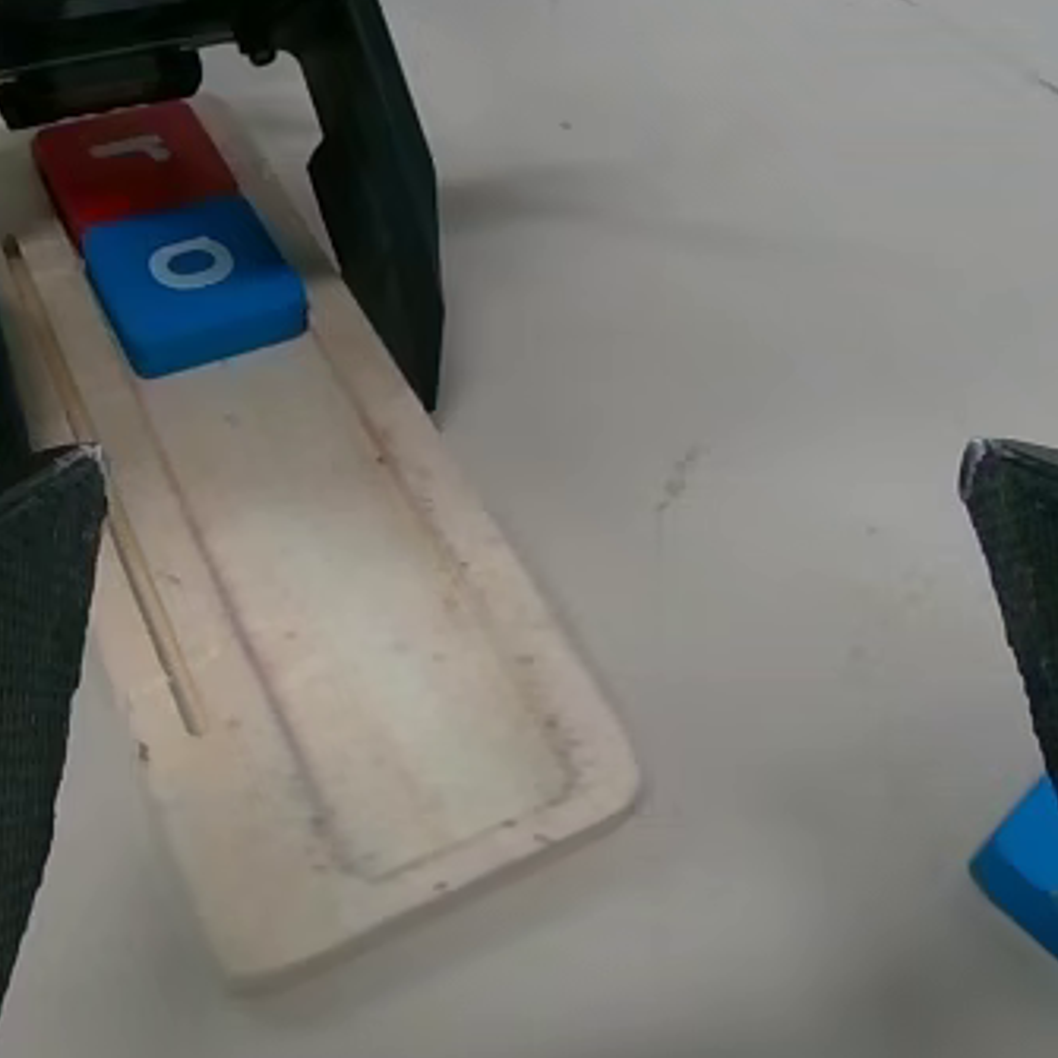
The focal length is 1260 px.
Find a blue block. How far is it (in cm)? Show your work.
Location: (197, 288)
Opposite edges: (105, 308), (281, 257)
Size in pixels = √((281 − 105)² + (308 − 257)²) = 183 px
Physical size ≈ 3.1 cm
Depth = focal length × physical size ÷ size in pixels = 1260 × 3.1 ÷ 183 = 21.3 cm
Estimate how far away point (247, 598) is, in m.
0.18
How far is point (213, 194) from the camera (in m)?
0.23
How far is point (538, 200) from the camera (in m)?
0.26
